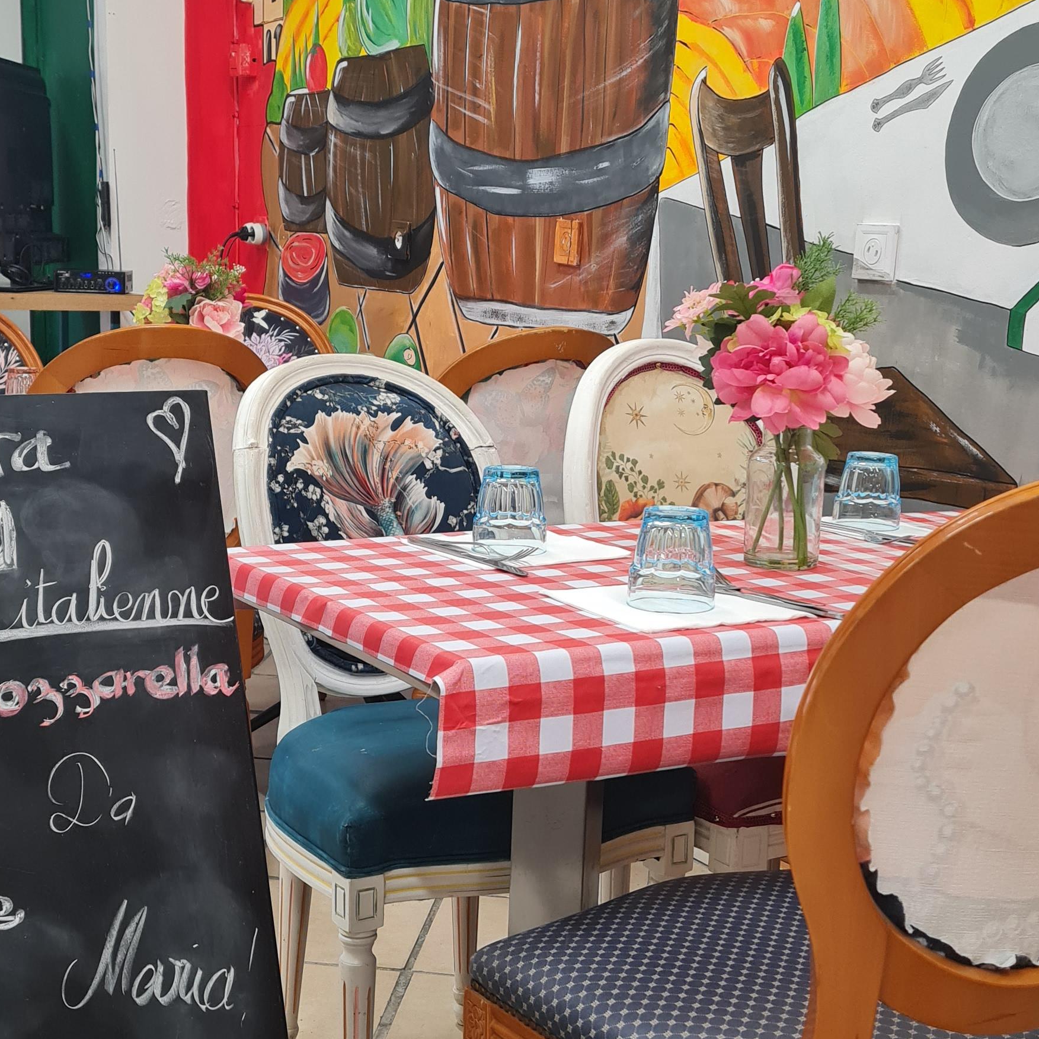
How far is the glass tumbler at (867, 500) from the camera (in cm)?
232.6
